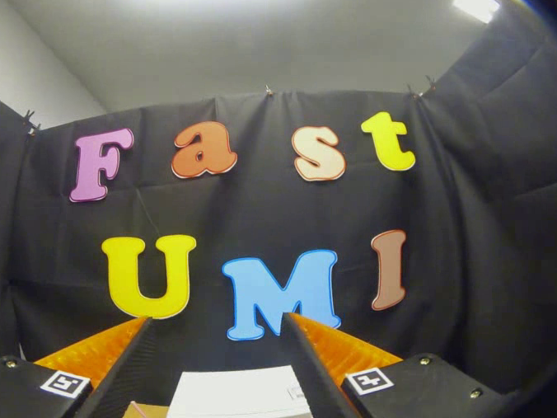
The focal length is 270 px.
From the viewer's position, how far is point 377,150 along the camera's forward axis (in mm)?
952

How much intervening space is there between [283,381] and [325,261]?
1.360 feet

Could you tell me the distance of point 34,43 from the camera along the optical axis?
1016 millimetres

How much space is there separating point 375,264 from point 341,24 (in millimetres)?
2162

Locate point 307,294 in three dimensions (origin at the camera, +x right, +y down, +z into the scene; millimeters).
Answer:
(95, 284, 754)

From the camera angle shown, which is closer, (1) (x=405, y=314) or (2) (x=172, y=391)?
(2) (x=172, y=391)

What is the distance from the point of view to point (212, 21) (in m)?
1.572

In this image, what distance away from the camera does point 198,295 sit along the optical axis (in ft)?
2.358

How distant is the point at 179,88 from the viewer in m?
2.233

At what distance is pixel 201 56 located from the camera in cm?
190.9

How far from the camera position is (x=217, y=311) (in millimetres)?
713

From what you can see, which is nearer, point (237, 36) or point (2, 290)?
point (2, 290)

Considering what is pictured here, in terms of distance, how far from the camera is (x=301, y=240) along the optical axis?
2.637ft

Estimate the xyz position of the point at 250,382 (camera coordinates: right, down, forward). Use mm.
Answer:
(-45, 537, 585)

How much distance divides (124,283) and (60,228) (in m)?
0.337

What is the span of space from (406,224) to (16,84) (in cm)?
238.4

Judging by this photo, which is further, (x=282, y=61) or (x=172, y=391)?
(x=282, y=61)
